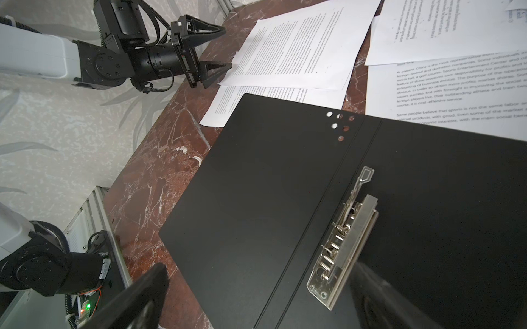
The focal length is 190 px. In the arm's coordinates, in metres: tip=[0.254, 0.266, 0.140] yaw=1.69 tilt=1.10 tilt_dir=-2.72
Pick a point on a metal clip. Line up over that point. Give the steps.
Metal clip: at (343, 242)
Spot straight below the gripper: (317, 278)
Gap right in the image ≈ 0.034 m
Gap up in the image ≈ 0.026 m
Image right, in the arm's axes = (cos(yaw), sin(yaw)) = (cos(1.69), sin(1.69)) = (-0.119, 0.993)
Image up, in the arm's axes = (-sin(yaw), cos(yaw)) = (-0.993, -0.119)
Move = gap right × image right + gap up × image up = 0.034 × (-0.119, 0.993) + 0.026 × (-0.993, -0.119) = (-0.030, 0.031) m
Goal = tip + move = (0.254, 0.266) + (-0.030, 0.031) = (0.224, 0.297) m
Length of the move = √((-0.030)² + 0.031²) = 0.043 m
Lined up before the move (within 0.02 m)? 0.043 ≥ 0.02, so no
